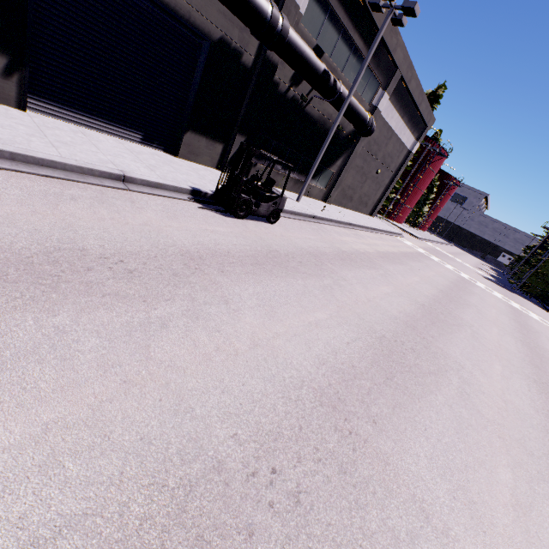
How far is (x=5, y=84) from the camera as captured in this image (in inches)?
298

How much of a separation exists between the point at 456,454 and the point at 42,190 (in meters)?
8.45

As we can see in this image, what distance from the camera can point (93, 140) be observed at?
8.70m

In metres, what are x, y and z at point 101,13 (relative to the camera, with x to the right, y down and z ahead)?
(-5.16, -7.79, 8.19)

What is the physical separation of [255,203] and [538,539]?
937cm

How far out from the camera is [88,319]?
3.27m

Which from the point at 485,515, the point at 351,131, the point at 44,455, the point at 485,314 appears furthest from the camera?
the point at 351,131

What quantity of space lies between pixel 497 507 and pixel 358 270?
7.52 metres

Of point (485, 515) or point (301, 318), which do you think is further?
point (301, 318)

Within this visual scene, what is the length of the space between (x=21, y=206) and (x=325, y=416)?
19.1 ft

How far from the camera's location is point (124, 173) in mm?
7270

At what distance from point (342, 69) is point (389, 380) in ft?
57.5

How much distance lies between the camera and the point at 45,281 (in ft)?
11.3

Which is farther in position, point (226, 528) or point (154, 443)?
point (154, 443)

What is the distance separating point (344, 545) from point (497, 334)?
41.5ft

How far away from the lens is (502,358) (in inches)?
352

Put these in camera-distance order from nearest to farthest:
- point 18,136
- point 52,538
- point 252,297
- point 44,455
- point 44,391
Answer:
point 52,538, point 44,455, point 44,391, point 252,297, point 18,136

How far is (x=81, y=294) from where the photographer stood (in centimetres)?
354

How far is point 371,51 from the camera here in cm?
1333

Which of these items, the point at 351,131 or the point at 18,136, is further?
the point at 351,131

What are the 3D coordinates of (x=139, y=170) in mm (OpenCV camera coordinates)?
(-4014, -3097, 8156)

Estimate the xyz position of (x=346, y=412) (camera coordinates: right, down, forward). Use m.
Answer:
(1.00, 1.92, 3.83)

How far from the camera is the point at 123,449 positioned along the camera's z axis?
7.60 feet
